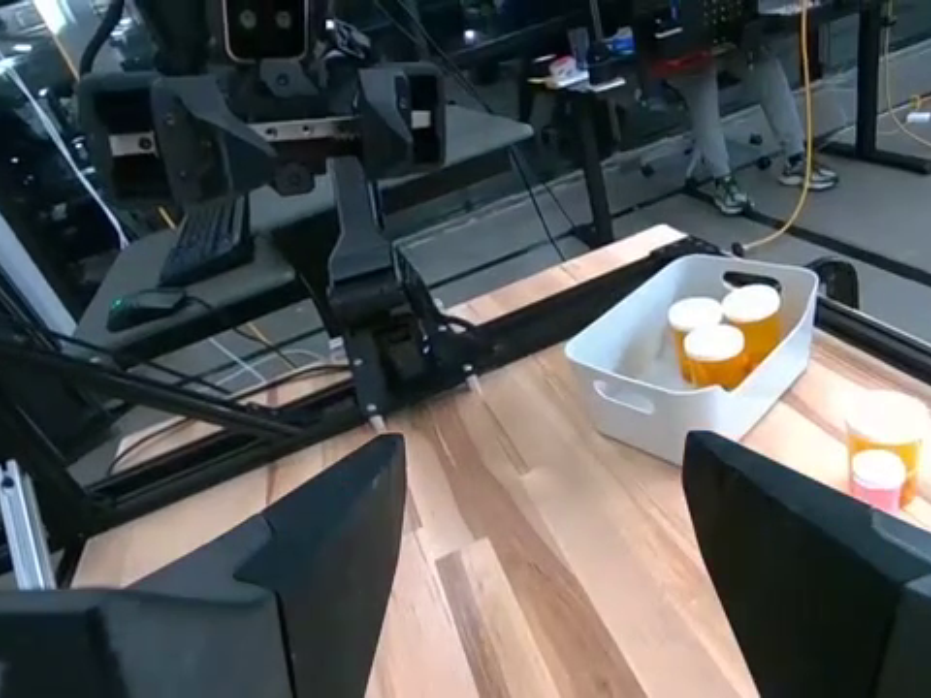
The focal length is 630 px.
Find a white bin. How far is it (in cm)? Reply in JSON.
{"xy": [646, 408], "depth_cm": 47.1}
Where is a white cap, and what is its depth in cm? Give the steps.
Pixel: (749, 303)
Edge pixels: (725, 308), (778, 298)
Apparent size = √((778 − 725)² + (308 − 298)²) = 54 px
Physical size ≈ 4.4 cm
Distance = focal length × physical size / apparent size = 630 × 4.4 / 54 = 51.3 cm
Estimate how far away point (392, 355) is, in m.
0.647
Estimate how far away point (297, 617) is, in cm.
6.2
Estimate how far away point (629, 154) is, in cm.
371.1
